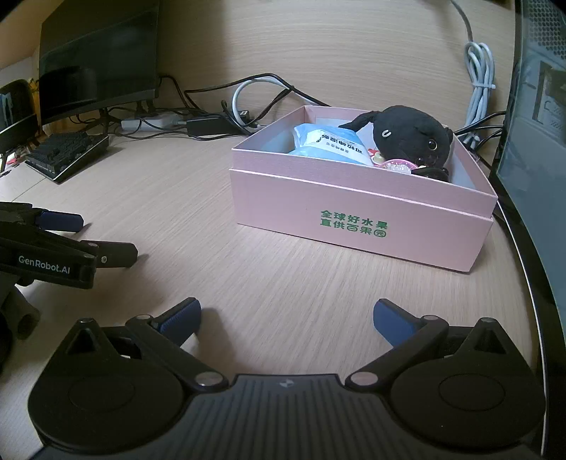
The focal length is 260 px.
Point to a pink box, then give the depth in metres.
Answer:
(357, 212), 0.170 metres

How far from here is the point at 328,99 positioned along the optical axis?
1.249ft

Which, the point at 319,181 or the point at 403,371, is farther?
the point at 319,181

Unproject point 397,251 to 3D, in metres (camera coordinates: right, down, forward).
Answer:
(0.079, 0.012, 0.175)

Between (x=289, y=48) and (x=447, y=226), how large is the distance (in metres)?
0.38

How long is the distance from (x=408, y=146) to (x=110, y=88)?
0.55 m

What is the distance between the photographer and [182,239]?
205 mm

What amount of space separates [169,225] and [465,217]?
231mm

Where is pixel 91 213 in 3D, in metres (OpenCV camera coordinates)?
(-0.222, -0.024, 0.241)

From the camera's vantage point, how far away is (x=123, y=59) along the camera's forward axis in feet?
1.12

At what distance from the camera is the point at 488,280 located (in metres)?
0.16

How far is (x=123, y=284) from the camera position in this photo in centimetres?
16.4

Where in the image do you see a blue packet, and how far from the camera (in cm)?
(328, 144), 21.0 cm

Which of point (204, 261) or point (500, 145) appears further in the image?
point (500, 145)

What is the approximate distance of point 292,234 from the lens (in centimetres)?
20.6

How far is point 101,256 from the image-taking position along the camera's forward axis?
14.4 cm

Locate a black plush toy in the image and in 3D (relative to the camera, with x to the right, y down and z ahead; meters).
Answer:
[410,137], at (0.112, -0.087, 0.208)

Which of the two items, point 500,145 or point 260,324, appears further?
point 500,145

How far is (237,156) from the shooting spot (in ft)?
0.61

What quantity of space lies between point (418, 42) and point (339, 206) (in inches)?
12.23
